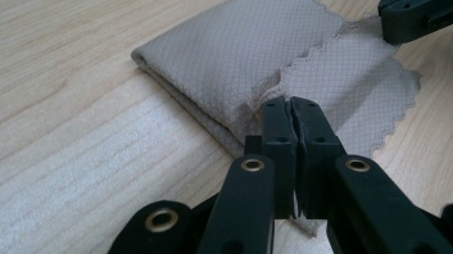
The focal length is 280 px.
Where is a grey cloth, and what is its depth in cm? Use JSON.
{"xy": [267, 48], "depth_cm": 14.9}
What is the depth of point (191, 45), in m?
0.128
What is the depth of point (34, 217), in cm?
9.9
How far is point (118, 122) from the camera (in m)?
0.123
